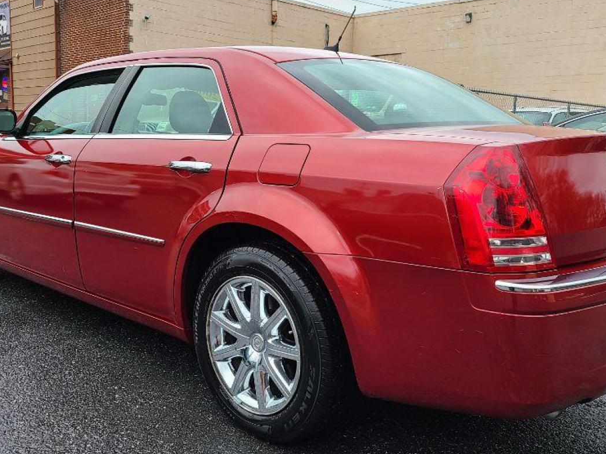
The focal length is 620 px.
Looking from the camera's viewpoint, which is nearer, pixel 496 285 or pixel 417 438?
pixel 496 285

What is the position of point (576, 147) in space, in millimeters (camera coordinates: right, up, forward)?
(858, 249, 1951)

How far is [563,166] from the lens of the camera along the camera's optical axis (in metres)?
1.90

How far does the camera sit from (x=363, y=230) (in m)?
1.97

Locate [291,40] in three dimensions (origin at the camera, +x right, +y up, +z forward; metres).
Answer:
(-0.43, 7.12, 23.54)

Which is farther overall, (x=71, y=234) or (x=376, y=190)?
(x=71, y=234)

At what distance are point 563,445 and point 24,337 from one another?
2763 millimetres

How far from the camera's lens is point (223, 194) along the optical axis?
2386mm

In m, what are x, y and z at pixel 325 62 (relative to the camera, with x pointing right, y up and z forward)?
(0.10, 0.74, 2.78)

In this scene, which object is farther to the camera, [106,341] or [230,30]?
[230,30]

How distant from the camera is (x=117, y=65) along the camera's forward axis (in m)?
3.29

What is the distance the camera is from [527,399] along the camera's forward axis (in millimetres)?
1804

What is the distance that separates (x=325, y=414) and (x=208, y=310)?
660 mm

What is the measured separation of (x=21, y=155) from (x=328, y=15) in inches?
901

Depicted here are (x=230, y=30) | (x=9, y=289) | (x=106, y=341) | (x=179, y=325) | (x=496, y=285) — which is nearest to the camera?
(x=496, y=285)

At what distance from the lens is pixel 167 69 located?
3.01 m

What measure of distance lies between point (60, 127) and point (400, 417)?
243cm

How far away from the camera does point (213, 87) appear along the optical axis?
274 centimetres

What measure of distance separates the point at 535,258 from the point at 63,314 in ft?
9.86

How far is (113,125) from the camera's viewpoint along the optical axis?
10.1ft

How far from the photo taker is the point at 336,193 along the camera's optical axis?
2045mm

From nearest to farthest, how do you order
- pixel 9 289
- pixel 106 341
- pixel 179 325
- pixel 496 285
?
pixel 496 285
pixel 179 325
pixel 106 341
pixel 9 289

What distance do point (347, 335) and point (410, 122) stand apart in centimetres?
90
